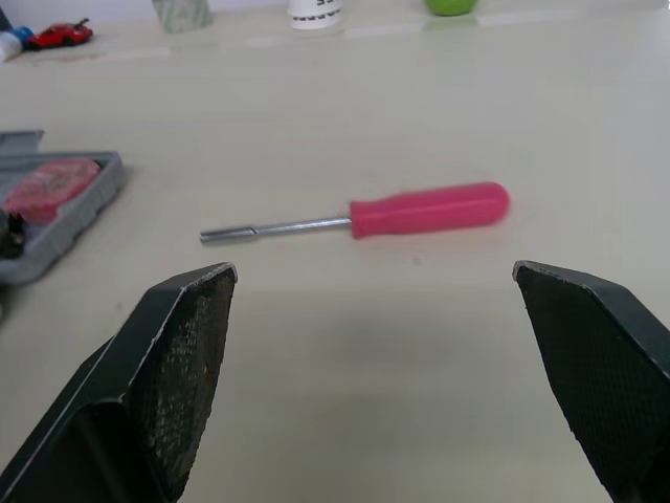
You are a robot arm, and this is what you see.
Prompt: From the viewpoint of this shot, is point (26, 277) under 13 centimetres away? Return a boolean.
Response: False

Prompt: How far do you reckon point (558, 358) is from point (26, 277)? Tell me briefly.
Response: Best guess: 26.2 centimetres.

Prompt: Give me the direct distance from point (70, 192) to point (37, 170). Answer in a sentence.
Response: I'd say 4.9 centimetres.

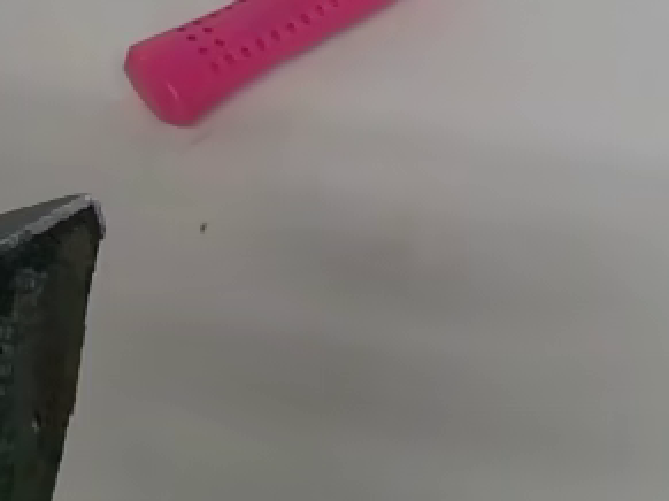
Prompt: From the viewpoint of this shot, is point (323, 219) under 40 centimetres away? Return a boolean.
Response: True

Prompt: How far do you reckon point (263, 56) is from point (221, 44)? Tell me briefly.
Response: Best guess: 1.0 centimetres.

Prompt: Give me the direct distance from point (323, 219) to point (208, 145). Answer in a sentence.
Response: I'd say 3.5 centimetres.

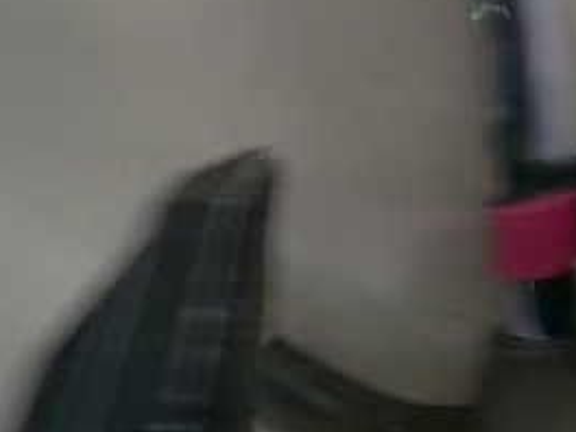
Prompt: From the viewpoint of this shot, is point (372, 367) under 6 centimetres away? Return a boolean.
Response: False

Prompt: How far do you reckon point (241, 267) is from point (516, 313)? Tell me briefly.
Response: Best guess: 4.2 centimetres.

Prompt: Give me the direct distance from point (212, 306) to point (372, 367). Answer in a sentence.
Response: I'd say 4.8 centimetres.

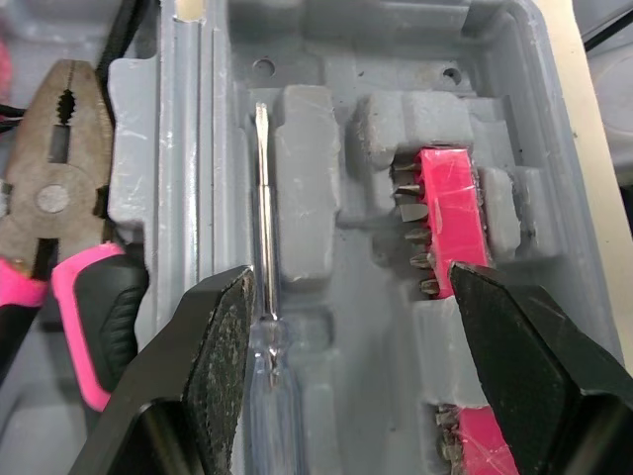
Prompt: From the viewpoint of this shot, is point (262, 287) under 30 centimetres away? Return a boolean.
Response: True

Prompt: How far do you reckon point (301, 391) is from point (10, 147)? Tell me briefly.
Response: Best guess: 11.5 centimetres.

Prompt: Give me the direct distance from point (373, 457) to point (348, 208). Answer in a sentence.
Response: I'd say 7.6 centimetres.

